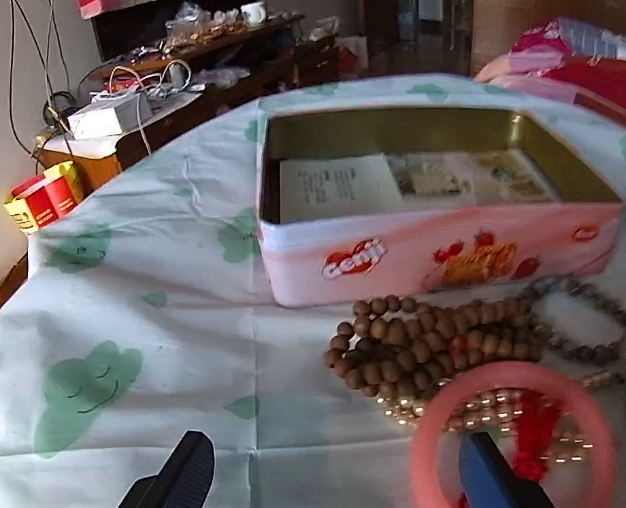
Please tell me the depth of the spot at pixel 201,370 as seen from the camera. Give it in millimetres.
169 millimetres
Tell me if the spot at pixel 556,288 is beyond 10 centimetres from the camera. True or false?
true
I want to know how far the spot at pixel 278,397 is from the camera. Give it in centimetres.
15.8 centimetres
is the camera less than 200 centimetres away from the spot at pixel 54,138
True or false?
true
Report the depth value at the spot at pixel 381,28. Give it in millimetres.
3220 millimetres
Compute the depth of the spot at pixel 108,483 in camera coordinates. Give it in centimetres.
12.3 centimetres
